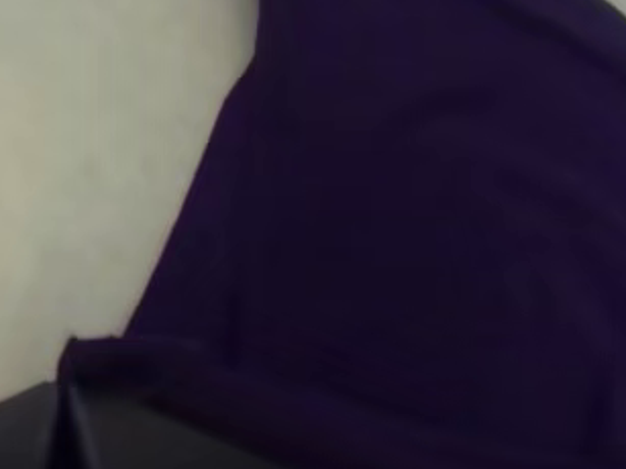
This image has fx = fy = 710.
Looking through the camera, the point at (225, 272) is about 20 centimeters away.
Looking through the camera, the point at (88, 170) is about 20 centimeters away.
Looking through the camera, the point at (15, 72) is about 20 centimeters away.
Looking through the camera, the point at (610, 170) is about 28 centimeters away.
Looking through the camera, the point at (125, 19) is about 22 centimeters away.
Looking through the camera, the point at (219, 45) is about 23 centimeters away.
